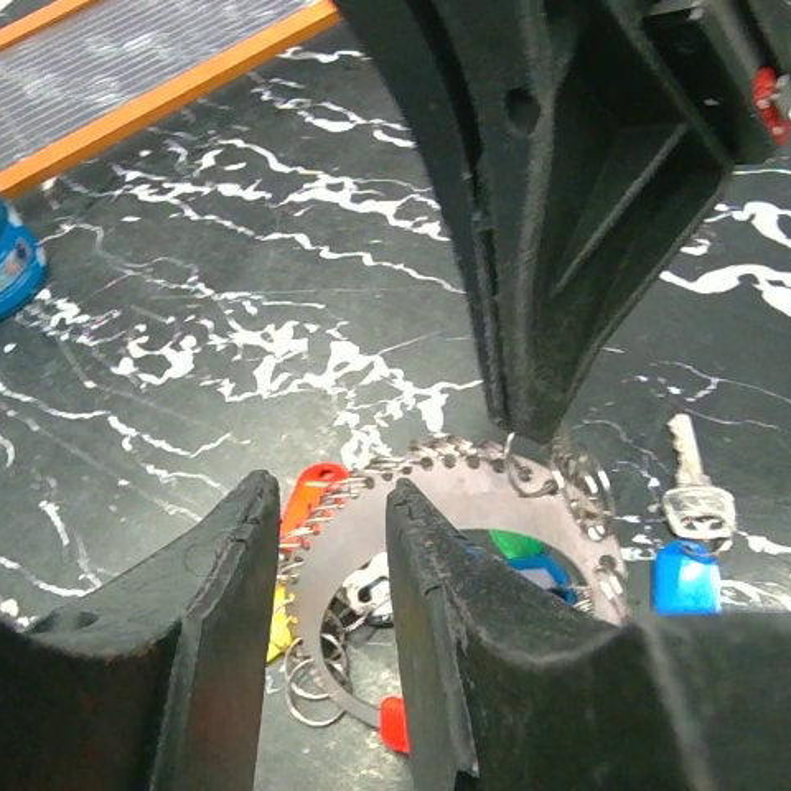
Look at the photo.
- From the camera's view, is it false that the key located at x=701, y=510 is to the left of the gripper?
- yes
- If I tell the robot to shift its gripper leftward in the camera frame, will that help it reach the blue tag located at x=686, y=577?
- no
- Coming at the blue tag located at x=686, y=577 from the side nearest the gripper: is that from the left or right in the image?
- left
